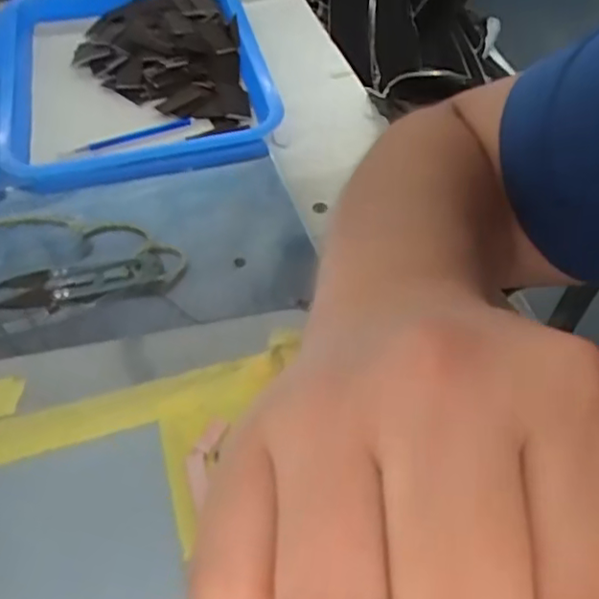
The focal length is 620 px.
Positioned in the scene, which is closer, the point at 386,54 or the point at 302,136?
the point at 302,136

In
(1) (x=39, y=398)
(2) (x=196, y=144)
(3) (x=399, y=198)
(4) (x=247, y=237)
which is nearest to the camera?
(3) (x=399, y=198)

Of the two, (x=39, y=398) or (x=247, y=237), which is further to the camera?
(x=247, y=237)

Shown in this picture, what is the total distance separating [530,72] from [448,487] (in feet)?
0.909

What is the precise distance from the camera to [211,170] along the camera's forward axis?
47.3 centimetres

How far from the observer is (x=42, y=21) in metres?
0.602

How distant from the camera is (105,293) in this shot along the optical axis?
395 mm

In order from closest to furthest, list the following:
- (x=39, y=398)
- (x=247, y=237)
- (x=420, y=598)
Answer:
(x=420, y=598)
(x=39, y=398)
(x=247, y=237)

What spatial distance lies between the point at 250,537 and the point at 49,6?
624 millimetres

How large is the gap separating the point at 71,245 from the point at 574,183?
314 mm

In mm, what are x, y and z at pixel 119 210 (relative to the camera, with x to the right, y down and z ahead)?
(-127, -63, 440)

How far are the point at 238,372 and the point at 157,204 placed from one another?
15.5 cm

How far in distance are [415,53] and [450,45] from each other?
0.057m

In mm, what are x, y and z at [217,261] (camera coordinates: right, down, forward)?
(-55, -26, 416)

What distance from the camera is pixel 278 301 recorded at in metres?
0.391

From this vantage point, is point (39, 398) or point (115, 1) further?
point (115, 1)

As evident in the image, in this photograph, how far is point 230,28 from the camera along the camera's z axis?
1.920ft

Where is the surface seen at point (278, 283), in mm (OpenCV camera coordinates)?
(-14, -11, 401)

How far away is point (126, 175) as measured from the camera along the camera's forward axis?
0.468 m

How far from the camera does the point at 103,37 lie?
0.577 metres

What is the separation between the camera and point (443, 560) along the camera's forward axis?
0.319 ft

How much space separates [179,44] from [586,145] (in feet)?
1.324

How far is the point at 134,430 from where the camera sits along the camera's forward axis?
34.0cm
